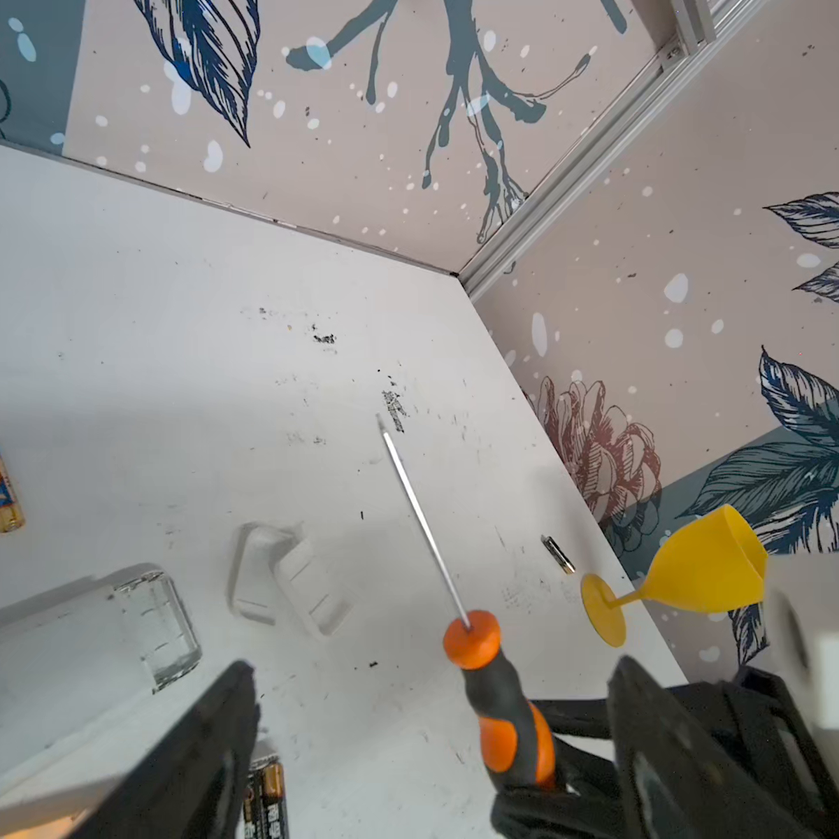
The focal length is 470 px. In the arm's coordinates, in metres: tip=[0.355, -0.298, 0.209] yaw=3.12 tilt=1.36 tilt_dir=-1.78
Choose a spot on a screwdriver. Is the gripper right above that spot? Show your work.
Screwdriver: pixel (514, 735)
Going straight down, the gripper lands at: (123, 829)
Offset right in the picture ≈ 0.071 m
Offset up in the picture ≈ 0.011 m
Picture right, in the arm's axes = (cos(yaw), sin(yaw)) = (cos(3.12), sin(3.12)) = (-1.000, 0.022)
Picture up, in the arm's axes = (-sin(yaw), cos(yaw)) = (-0.022, -1.000)
Move = offset right · picture right + offset up · picture up = 0.071 · (-1.000, 0.022) + 0.011 · (-0.022, -1.000) = (-0.071, -0.009) m
Goal = tip + move = (0.355, -0.298) + (-0.071, -0.009) = (0.284, -0.307) m
Distance to move = √((-0.071)² + (-0.009)²) = 0.072 m
Lined up (within 0.02 m)? 0.072 ≥ 0.02, so no
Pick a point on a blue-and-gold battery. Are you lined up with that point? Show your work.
Blue-and-gold battery: pixel (6, 514)
Going straight down, the gripper lands at: (123, 829)
Offset right in the picture ≈ -0.098 m
Offset up in the picture ≈ 0.097 m
Picture right, in the arm's axes = (cos(yaw), sin(yaw)) = (cos(3.12), sin(3.12)) = (-1.000, 0.022)
Picture up, in the arm's axes = (-sin(yaw), cos(yaw)) = (-0.022, -1.000)
Move = offset right · picture right + offset up · picture up = -0.098 · (-1.000, 0.022) + 0.097 · (-0.022, -1.000) = (0.096, -0.099) m
Goal = tip + move = (0.355, -0.298) + (0.096, -0.099) = (0.451, -0.397) m
Distance to move = √(0.096² + (-0.099)²) = 0.138 m
Lined up (within 0.02 m)? 0.138 ≥ 0.02, so no
